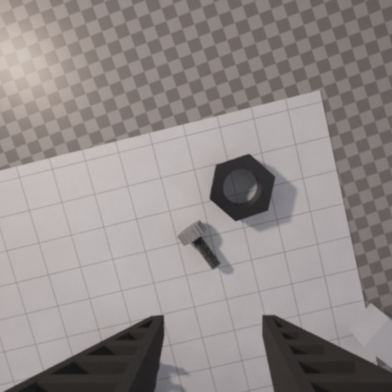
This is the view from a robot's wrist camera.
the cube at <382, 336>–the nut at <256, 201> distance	12.1 centimeters
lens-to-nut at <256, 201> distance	22.2 centimeters
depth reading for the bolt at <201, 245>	23.3 centimeters
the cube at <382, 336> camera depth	22.3 centimeters
